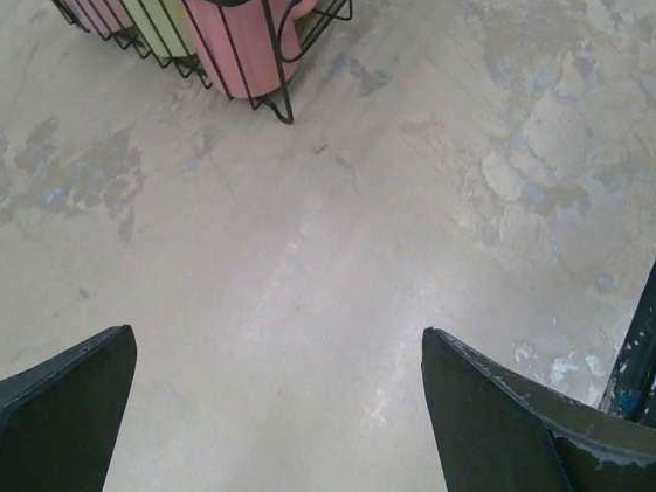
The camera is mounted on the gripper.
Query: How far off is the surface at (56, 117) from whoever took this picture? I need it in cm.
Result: Approximately 47.8 cm.
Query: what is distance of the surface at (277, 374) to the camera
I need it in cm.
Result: Approximately 35.7 cm.
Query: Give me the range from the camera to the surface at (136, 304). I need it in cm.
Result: Approximately 39.2 cm.
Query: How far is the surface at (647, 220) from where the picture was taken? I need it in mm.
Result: Approximately 365 mm.
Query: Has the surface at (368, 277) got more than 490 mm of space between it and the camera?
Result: No.
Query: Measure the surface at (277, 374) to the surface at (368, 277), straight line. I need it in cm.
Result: Approximately 9.7 cm.
